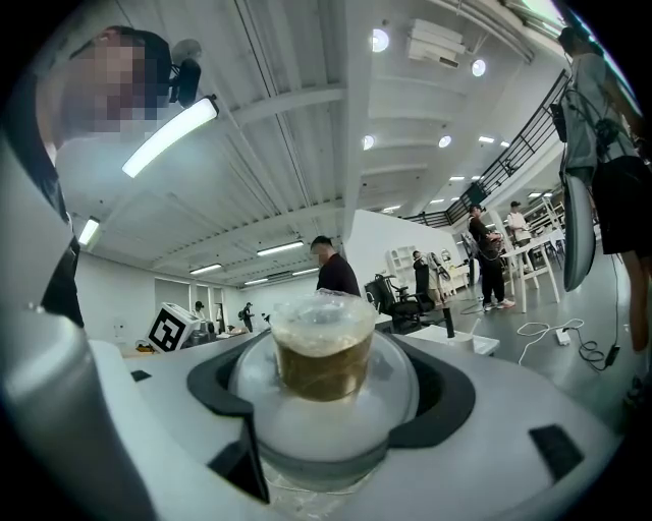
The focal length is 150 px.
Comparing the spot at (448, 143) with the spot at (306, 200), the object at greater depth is the spot at (448, 143).
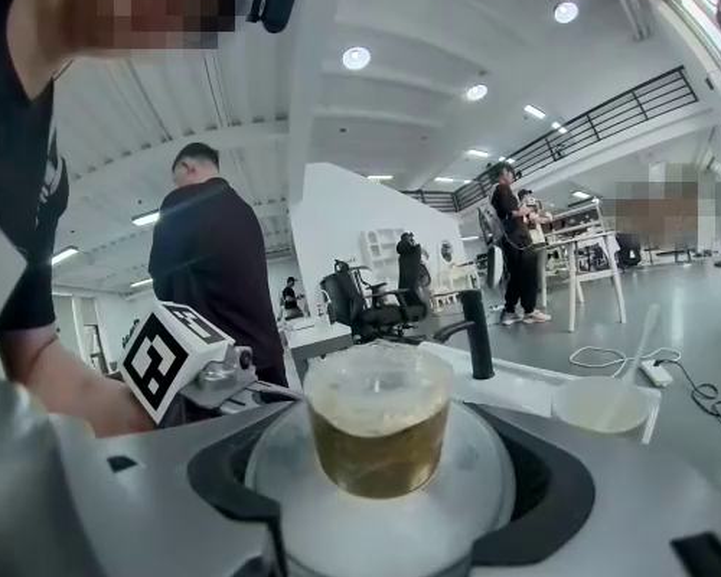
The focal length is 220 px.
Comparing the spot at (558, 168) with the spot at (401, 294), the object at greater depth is the spot at (558, 168).
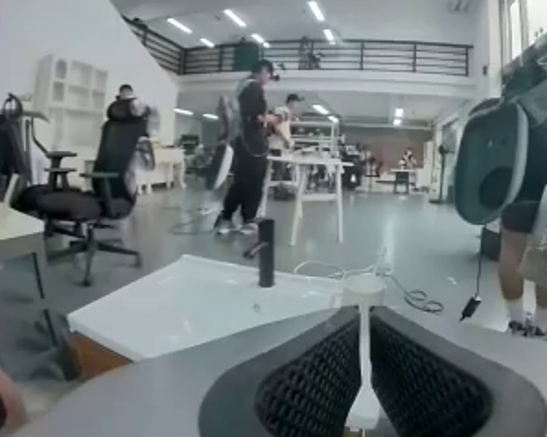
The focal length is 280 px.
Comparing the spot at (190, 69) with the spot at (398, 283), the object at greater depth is the spot at (190, 69).
